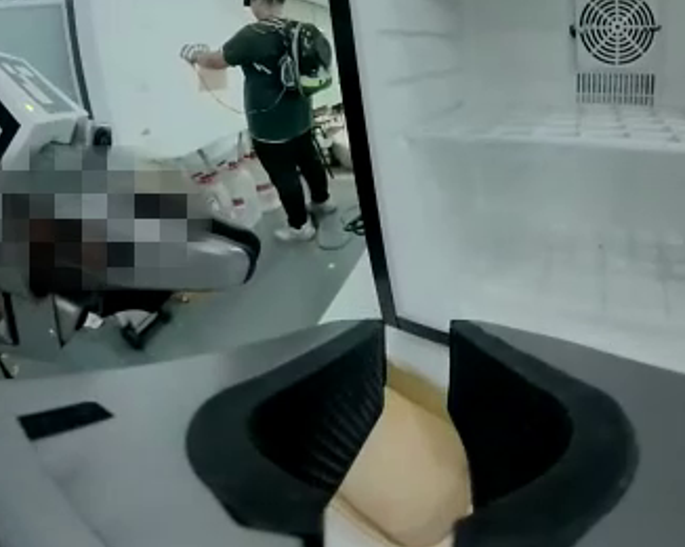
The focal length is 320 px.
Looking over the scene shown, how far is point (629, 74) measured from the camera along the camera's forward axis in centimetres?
19.8

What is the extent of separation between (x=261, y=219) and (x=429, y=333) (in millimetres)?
2463

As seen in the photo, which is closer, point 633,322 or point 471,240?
point 633,322

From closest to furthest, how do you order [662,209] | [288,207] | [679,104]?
[679,104]
[662,209]
[288,207]

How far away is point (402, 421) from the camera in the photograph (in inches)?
11.08

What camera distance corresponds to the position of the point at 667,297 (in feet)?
0.72

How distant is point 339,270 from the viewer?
6.210 ft

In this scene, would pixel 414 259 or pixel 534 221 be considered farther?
pixel 534 221

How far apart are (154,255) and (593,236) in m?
0.43

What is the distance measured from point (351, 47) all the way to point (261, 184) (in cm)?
259.0

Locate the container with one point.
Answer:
[404,470]

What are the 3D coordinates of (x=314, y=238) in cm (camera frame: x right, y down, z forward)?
(-19.7, -23.2, 222.7)

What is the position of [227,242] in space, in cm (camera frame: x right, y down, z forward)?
(-6.1, -1.4, 17.0)

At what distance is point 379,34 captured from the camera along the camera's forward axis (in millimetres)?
188

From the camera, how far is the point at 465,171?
13.88 inches

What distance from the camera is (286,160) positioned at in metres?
1.96

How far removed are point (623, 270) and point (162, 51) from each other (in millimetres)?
3116

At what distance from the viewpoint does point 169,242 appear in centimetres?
15.0
